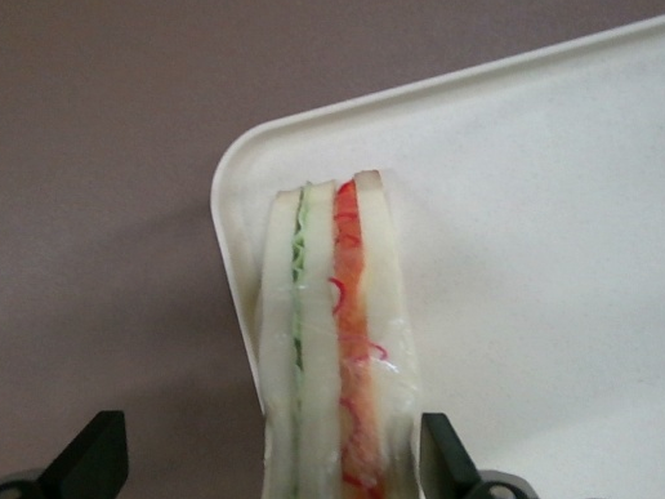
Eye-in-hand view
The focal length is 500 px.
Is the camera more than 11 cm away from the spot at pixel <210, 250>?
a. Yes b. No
a
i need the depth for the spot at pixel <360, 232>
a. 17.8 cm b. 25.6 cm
a
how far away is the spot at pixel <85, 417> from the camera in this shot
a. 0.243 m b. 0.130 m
a
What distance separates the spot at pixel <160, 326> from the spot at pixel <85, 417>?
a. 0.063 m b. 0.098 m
a
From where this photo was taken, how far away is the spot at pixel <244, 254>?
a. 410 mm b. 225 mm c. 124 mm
b
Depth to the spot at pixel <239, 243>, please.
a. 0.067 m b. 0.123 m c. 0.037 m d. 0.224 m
d
